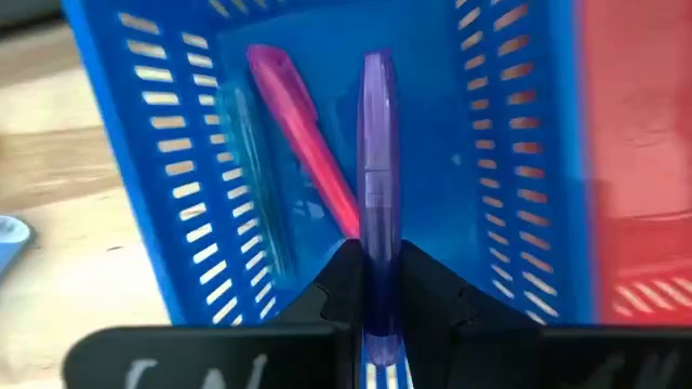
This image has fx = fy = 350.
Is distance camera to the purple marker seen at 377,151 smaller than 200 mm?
Yes
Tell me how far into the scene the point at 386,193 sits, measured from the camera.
91 mm
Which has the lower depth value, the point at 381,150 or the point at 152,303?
The point at 381,150
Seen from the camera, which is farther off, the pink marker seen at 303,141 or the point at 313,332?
The pink marker seen at 303,141
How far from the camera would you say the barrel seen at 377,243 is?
90 mm
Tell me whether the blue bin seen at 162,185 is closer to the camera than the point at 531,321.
No
